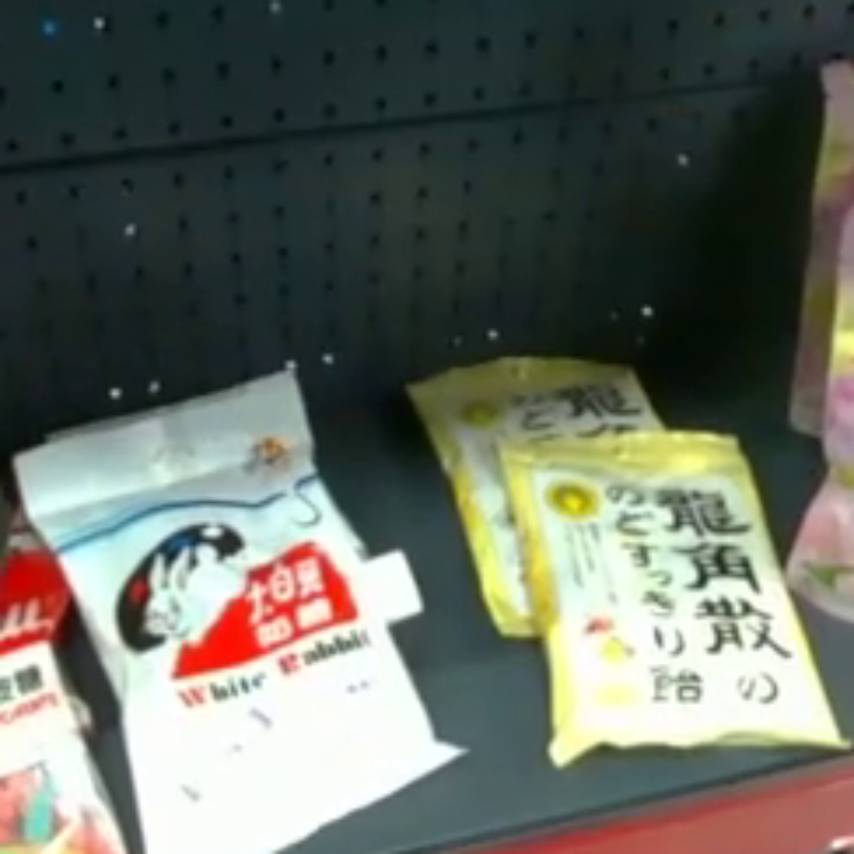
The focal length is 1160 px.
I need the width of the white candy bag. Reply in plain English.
4.9 inches wide.
